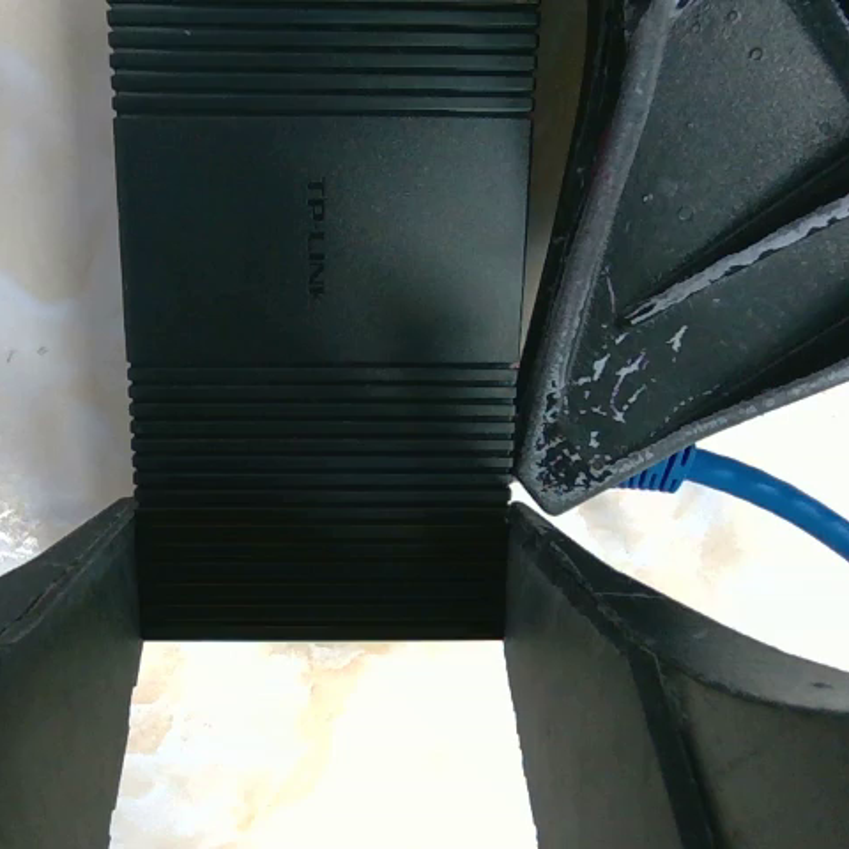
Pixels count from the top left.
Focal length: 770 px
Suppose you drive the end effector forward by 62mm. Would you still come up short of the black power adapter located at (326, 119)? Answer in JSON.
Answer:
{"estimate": false}
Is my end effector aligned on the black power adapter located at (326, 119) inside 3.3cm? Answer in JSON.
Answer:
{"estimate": false}
